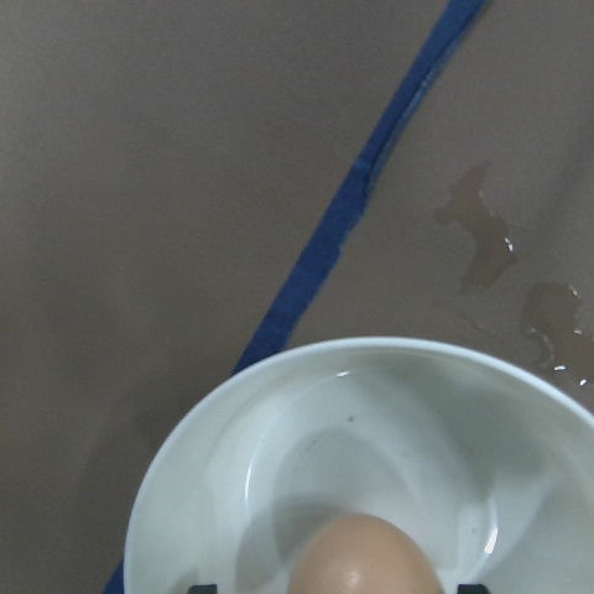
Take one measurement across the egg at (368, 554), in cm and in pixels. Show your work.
Physical size ≈ 3.5 cm
Endpoints: (301, 554), (425, 554)
Size in the image = 425 - 301 = 124 px
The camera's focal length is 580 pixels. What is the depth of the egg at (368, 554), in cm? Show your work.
Depth = focal length × physical size / size in the image = 580 × 3.5 / 124 = 16.4 cm
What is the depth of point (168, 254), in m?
0.172
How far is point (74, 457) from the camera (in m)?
0.186
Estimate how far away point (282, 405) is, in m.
0.166
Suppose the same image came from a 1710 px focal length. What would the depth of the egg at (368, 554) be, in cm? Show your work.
Depth = focal length × physical size / size in the image = 1710 × 3.5 / 124 = 48.3 cm
